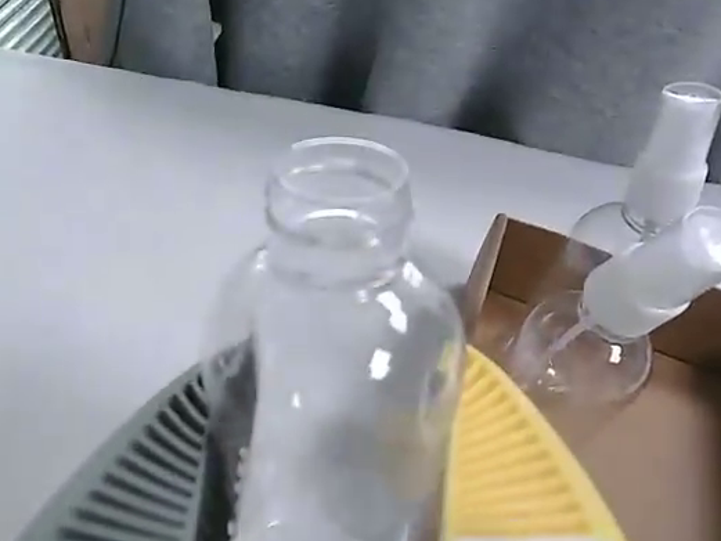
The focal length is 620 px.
[request] For this photo, is the box seen at (x=703, y=478) or point (x=658, y=51) closer to the camera? Reply in plain English.
[reply] It's the box seen at (x=703, y=478).
[request] Estimate the camera's range to point (x=677, y=514). Reply in plain English.
[reply] The depth is 271 mm.
[request] What is the distance between the camera and point (x=379, y=8)? Reply in plain English.
[reply] 365 mm from the camera.
[request] Is point (x=190, y=356) at a shallower depth than point (x=440, y=255)? Answer yes or no.
[reply] yes
[request] how far away is point (x=85, y=132) from the camera in this shot
Reply in plain English.
[reply] Around 393 mm.
[request] Is point (x=406, y=7) out past 600 mm from the camera? Answer yes or no.
[reply] no
[request] Between point (x=440, y=255) and the box seen at (x=703, y=478), what's the distance? Reply in plain English.
[reply] Straight line: 165 mm.
